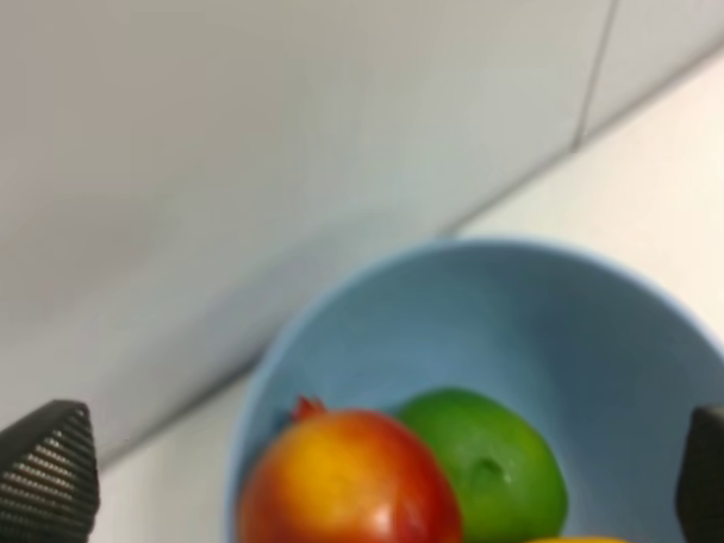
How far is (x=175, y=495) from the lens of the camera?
1.024 ft

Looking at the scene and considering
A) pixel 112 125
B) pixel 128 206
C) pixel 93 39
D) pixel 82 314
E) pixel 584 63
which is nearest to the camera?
pixel 93 39

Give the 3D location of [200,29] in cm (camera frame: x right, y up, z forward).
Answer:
(-4.6, 7.0, 20.9)

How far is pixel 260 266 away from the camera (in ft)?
1.065

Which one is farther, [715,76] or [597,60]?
[715,76]

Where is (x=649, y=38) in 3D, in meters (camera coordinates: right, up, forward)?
(0.155, 0.126, 0.394)

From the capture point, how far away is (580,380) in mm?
328

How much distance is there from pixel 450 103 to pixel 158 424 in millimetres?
198

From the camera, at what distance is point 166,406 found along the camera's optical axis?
363 mm

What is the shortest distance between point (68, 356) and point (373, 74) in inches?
6.44

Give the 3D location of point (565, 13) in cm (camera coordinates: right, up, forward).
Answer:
(9.1, 11.5, 32.6)

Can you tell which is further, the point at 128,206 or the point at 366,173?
the point at 366,173

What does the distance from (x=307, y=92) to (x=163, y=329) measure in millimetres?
126

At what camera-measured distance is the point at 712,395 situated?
0.291m

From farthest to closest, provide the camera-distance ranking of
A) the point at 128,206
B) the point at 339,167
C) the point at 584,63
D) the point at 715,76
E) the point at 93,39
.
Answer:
the point at 715,76
the point at 584,63
the point at 339,167
the point at 128,206
the point at 93,39

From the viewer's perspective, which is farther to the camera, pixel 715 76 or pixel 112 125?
pixel 715 76

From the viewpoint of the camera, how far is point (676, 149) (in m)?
0.430

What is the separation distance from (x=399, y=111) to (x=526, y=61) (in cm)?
7.7

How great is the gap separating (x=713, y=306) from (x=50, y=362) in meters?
0.320

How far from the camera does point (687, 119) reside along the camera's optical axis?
0.440 metres

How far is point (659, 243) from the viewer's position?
0.399 meters

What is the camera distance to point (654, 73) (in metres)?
0.429

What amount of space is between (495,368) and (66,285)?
0.636ft
